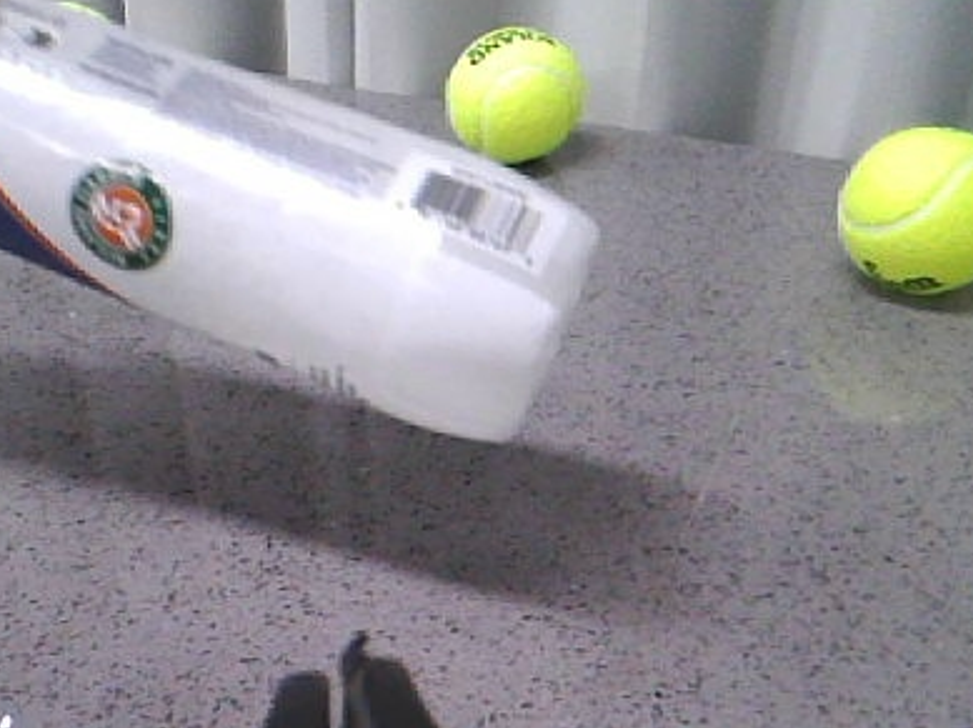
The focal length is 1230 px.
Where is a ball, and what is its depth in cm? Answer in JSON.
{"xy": [516, 86], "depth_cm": 59.9}
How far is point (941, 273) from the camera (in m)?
0.493
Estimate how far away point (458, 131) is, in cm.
63.2
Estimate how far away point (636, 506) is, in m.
0.411
